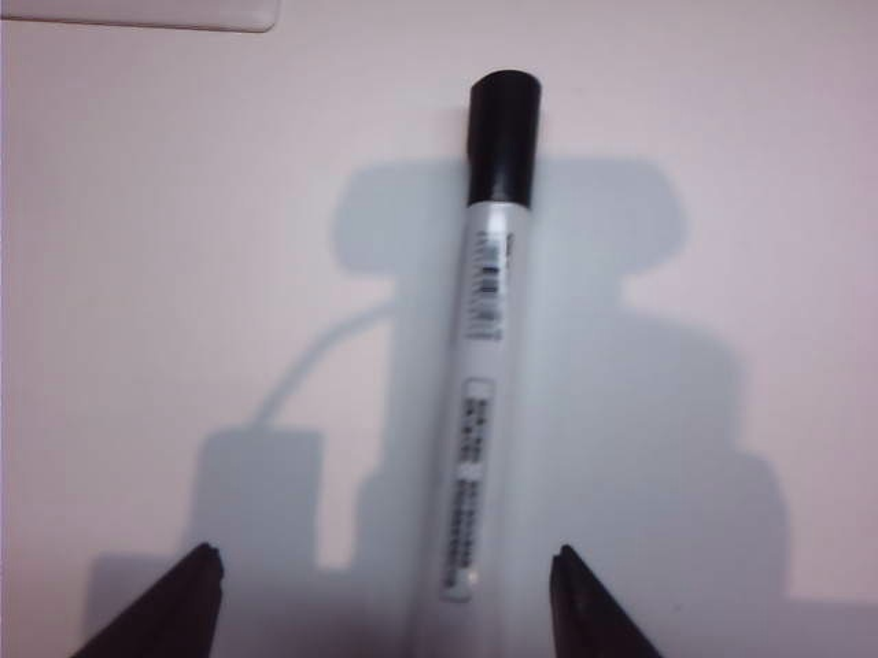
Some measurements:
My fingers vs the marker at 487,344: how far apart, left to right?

1.7 centimeters to the right

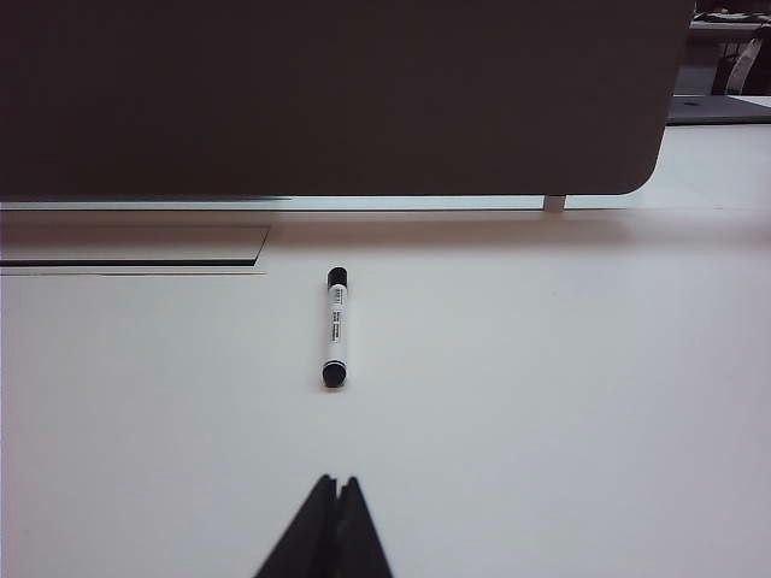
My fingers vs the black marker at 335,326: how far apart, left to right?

3.7 centimeters to the left

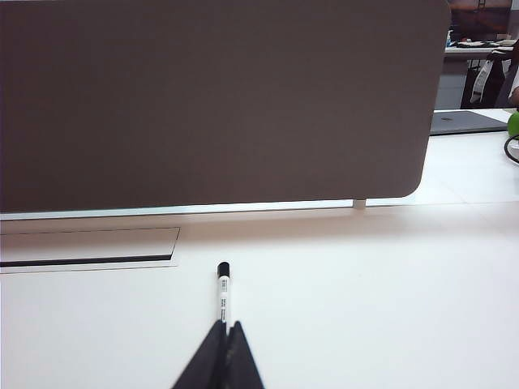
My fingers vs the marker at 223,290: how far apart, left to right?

4.6 centimeters to the left

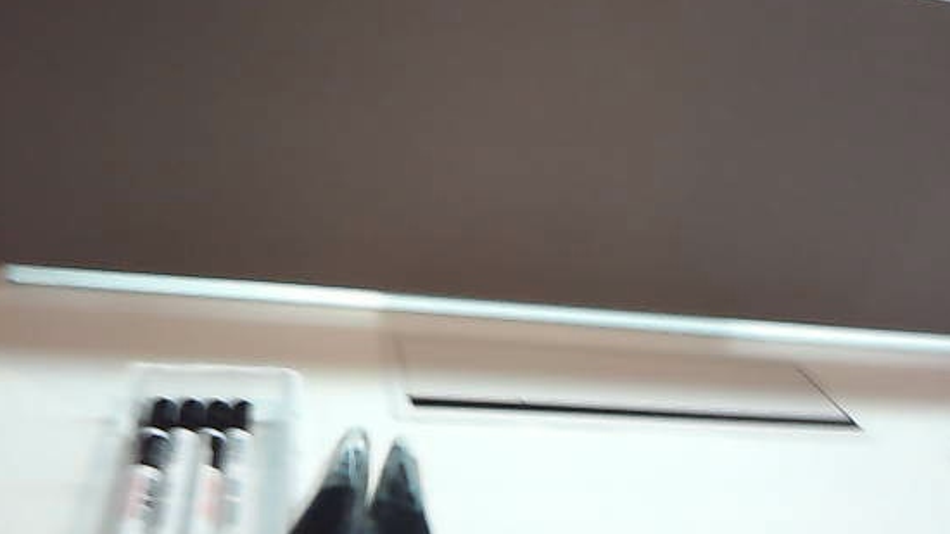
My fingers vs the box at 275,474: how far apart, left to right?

9.1 centimeters to the left

